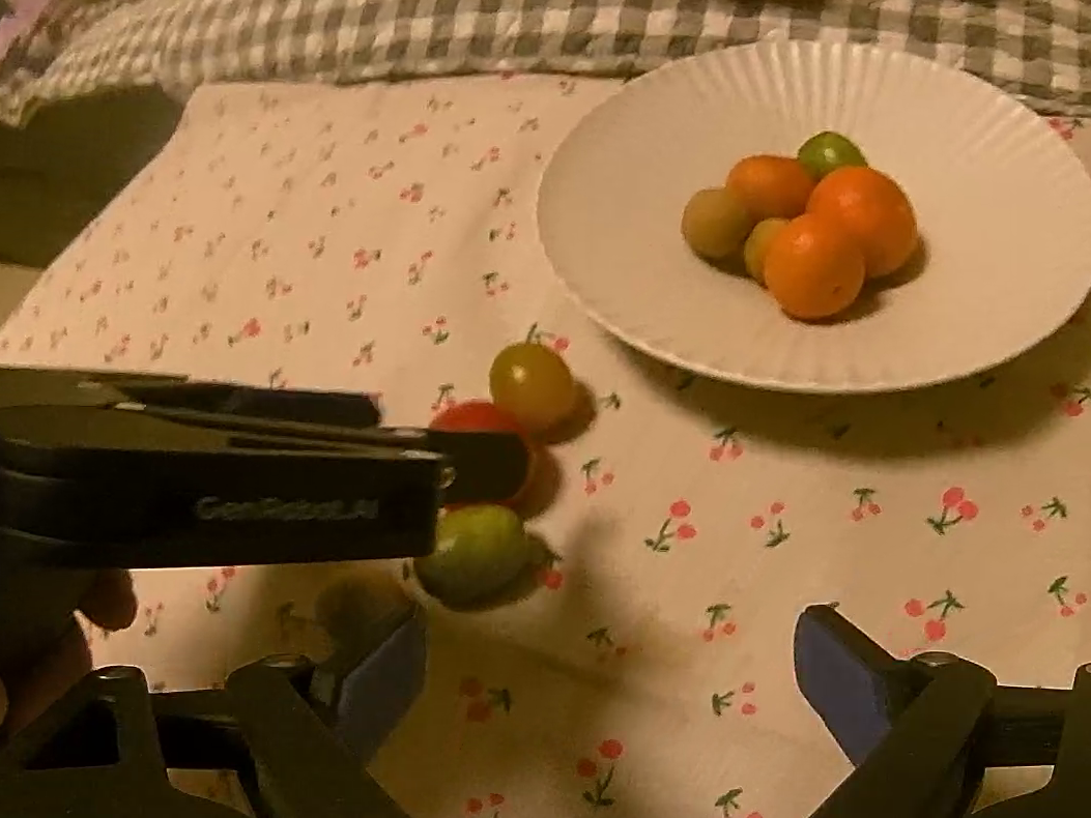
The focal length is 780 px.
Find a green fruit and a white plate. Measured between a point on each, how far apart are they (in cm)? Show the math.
Green fruit: at (481, 554), depth ~ 22.1 cm
White plate: at (1010, 217), depth ~ 25.9 cm
Difference across the image ~ 22.3 cm
Depth difference = 25.9 - 22.1 = 3.8 cm
Total distance = sqrt(difference across the image**2 + depth difference**2) = sqrt(22.3**2 + 3.8**2) = 22.6 cm
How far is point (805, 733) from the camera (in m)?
0.189
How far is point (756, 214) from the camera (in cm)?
28.1
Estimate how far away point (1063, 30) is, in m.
0.314
